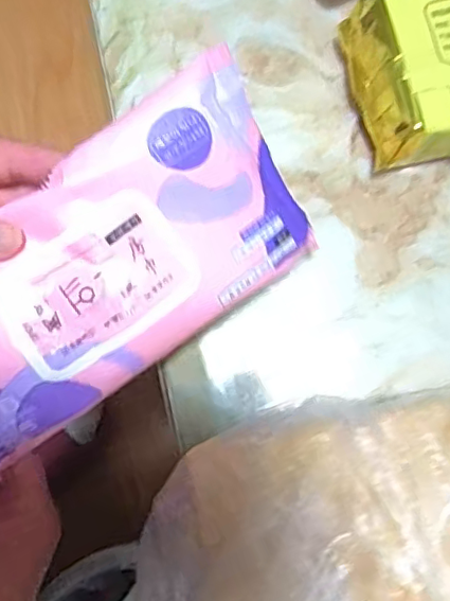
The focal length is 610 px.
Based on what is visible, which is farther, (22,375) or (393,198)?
(393,198)

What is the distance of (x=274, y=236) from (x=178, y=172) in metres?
0.055

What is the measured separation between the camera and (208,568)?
0.838 ft

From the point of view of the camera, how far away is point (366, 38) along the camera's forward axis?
0.302m

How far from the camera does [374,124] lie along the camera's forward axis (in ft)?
1.029

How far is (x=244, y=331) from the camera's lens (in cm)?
32.2

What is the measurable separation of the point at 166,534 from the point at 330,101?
9.44 inches

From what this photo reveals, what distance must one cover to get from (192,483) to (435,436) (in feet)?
0.362

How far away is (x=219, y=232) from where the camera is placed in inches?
10.75

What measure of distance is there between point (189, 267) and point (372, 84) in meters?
0.140

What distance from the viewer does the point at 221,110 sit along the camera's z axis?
0.263m

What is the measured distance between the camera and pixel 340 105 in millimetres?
337

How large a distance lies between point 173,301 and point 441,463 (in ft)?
0.447

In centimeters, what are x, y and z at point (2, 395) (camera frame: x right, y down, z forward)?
(-9.4, 4.0, 26.3)

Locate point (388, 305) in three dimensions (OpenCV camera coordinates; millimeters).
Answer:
(87, 2, 321)

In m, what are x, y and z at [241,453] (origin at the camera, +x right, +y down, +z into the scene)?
(0.008, 0.066, 0.274)

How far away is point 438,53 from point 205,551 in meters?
0.253

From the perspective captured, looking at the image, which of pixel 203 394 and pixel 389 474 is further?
pixel 203 394

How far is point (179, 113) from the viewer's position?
0.839 feet

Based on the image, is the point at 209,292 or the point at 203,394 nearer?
the point at 209,292

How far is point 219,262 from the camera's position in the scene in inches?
10.86
